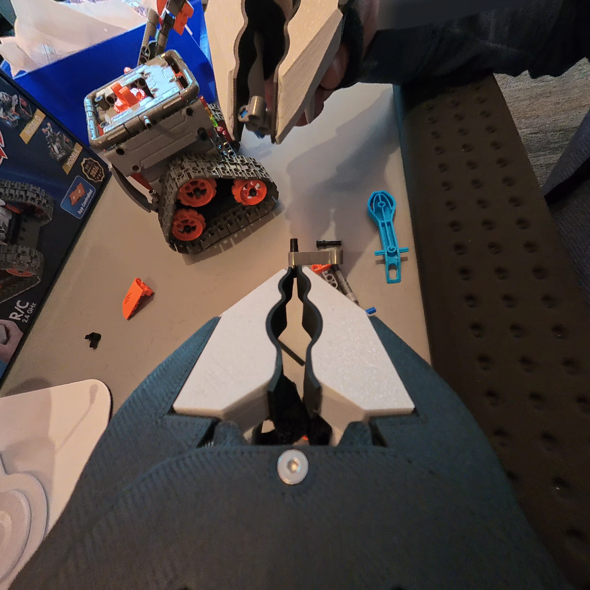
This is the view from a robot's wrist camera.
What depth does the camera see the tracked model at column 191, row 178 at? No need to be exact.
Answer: 21 centimetres
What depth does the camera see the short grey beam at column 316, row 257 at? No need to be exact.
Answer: 14 centimetres
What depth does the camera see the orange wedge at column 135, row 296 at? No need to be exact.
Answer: 26 centimetres
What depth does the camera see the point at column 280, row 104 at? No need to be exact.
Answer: 12 centimetres
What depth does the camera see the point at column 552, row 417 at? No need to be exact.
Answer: 15 centimetres
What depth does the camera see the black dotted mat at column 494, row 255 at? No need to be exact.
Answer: 19 centimetres
